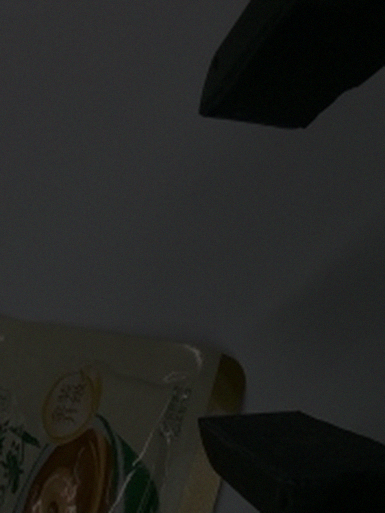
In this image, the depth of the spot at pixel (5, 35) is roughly 30.2 centimeters.
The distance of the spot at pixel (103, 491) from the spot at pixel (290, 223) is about 10.4 centimeters.
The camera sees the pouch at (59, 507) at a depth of 14.3 centimeters.
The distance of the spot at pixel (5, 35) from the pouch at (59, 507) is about 27.4 centimeters.
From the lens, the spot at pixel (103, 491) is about 13.9 centimeters away.
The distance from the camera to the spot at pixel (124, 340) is 16.9 centimeters.
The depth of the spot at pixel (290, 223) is 15.6 centimeters.
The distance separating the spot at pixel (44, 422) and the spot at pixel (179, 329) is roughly 6.1 centimeters.
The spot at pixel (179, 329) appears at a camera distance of 16.4 centimeters.
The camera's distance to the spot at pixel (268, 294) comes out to 15.1 centimeters.
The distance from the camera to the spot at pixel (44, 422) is 16.7 centimeters.
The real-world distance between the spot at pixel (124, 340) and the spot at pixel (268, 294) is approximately 5.5 centimeters.
